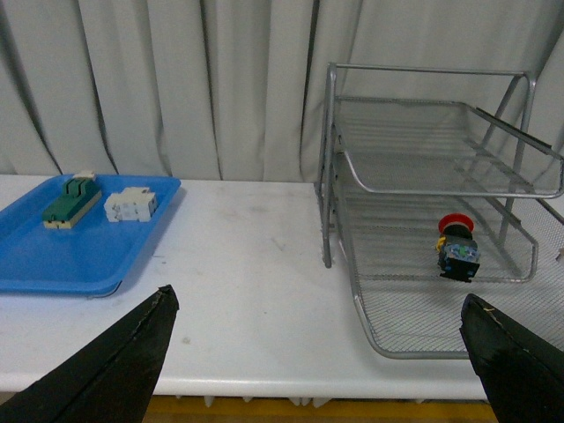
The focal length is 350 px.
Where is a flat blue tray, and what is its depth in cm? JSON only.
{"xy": [80, 248], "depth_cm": 54.0}
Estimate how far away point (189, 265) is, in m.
0.51
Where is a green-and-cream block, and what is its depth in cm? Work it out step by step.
Pixel: (71, 203)
Opposite edges: (46, 227), (93, 180)
Span in pixels = sqrt((93 - 46)^2 + (227 - 180)^2) = 66 px
Actual span ≈ 11.8 cm
Depth = focal length * actual span / span in pixels = 350 * 11.8 / 66 = 62.6 cm
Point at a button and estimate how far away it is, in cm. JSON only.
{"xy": [458, 251], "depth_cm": 36.5}
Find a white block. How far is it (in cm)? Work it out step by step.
Pixel: (130, 205)
Opposite edges: (104, 204), (157, 204)
Span in pixels = 157 - 104 = 53 px
Actual span ≈ 8.5 cm
Depth = focal length * actual span / span in pixels = 350 * 8.5 / 53 = 56.1 cm
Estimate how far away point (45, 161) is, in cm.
70.3
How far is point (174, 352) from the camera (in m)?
0.38
